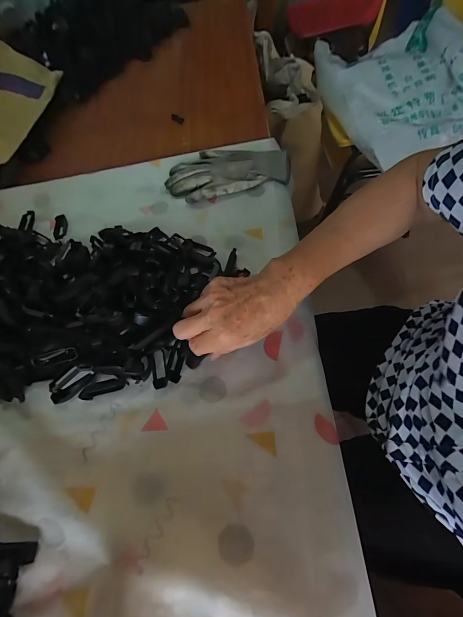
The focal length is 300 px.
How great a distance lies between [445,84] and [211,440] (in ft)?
3.157

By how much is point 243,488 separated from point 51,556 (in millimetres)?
196

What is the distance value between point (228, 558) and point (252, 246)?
1.217ft

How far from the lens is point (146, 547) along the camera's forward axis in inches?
10.85

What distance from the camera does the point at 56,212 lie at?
510 mm

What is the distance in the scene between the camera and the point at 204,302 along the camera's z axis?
0.323m

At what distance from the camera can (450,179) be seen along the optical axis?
27.9 cm

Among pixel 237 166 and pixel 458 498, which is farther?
pixel 237 166

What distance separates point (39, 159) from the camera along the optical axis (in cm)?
61.0

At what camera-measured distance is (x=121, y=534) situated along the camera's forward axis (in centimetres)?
28.2

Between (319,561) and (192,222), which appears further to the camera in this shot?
(192,222)

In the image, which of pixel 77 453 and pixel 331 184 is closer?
pixel 77 453

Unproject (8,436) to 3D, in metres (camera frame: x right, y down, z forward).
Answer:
(-0.255, 0.146, 0.340)

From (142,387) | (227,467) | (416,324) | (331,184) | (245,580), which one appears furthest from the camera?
(331,184)

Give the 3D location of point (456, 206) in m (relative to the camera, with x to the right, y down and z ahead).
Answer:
(0.213, -0.097, 0.280)

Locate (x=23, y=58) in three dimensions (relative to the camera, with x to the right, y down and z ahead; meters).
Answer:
(-0.476, -0.571, 0.678)

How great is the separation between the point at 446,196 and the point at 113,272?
37.8 centimetres

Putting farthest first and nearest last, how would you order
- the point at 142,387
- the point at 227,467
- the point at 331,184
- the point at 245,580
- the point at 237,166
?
1. the point at 331,184
2. the point at 237,166
3. the point at 142,387
4. the point at 227,467
5. the point at 245,580

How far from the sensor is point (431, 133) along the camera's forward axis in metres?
0.689

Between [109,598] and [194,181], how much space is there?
0.525 meters

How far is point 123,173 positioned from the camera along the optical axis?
0.531m

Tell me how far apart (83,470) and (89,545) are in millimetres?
66

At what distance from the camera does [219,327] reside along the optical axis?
0.305 meters
